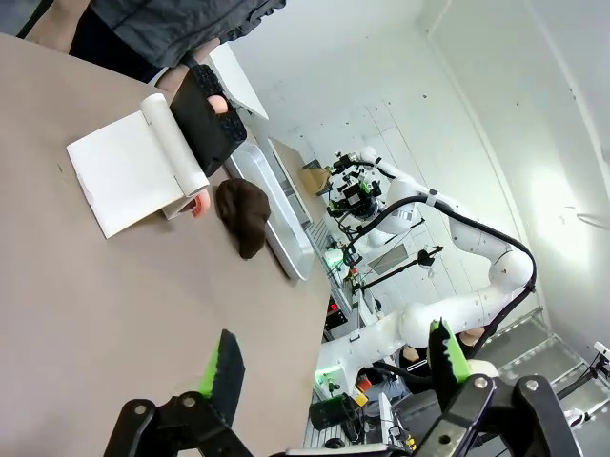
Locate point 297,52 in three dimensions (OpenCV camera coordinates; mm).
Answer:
(-157, -2144, 3394)

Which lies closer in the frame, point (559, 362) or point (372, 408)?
point (372, 408)

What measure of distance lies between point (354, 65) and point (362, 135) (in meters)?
0.87

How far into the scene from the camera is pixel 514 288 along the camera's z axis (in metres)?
0.86

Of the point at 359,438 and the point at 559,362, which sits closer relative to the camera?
the point at 359,438

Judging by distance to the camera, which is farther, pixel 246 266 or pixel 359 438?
pixel 359 438

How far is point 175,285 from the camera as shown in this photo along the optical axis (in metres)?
0.35

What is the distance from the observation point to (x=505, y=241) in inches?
34.75

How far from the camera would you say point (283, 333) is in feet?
1.89

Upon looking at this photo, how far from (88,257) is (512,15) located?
9.028 ft

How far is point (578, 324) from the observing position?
2.74 metres

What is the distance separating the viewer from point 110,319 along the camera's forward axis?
242 mm

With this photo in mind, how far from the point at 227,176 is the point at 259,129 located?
11.742 ft

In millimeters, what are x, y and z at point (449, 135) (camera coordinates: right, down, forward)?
(1559, -1263, 3565)

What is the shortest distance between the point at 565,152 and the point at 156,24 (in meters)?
2.69

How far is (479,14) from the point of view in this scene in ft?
7.00

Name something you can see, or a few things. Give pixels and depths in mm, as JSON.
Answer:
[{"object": "table", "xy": [96, 305], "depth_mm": 234}, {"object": "cloth", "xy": [243, 215], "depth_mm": 547}]

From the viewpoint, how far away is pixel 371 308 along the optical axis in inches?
102.94
